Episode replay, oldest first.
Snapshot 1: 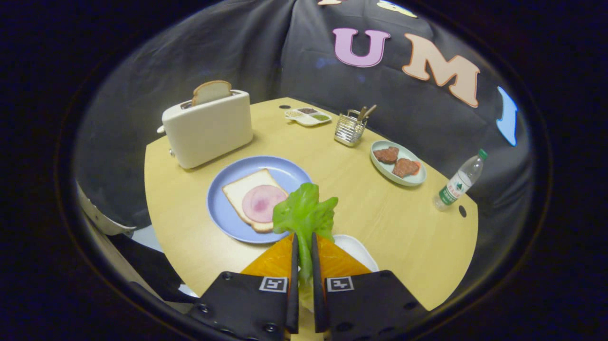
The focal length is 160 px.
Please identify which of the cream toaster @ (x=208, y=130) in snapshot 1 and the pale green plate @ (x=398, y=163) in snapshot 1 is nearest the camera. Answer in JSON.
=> {"value": "cream toaster"}
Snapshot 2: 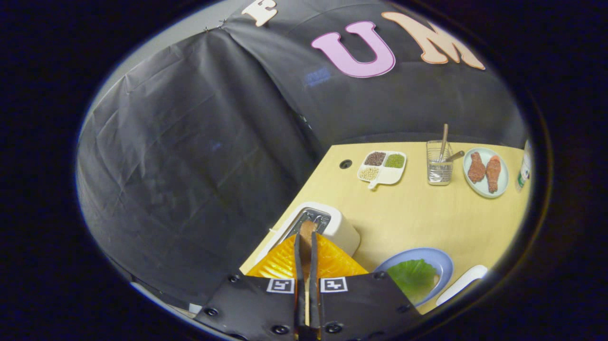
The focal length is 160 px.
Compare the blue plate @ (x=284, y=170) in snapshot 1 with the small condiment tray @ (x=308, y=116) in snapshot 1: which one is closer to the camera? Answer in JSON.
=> {"value": "blue plate"}
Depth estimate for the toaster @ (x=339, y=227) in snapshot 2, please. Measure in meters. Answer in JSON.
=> {"value_m": 0.255}
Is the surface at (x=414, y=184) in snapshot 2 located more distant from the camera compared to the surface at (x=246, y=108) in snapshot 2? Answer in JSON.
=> {"value": false}
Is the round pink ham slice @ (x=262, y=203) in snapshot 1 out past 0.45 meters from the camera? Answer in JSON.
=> {"value": false}
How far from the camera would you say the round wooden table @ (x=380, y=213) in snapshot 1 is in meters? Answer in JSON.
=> {"value_m": 0.307}
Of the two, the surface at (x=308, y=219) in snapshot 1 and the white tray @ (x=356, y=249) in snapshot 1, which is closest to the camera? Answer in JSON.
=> {"value": "surface at (x=308, y=219) in snapshot 1"}
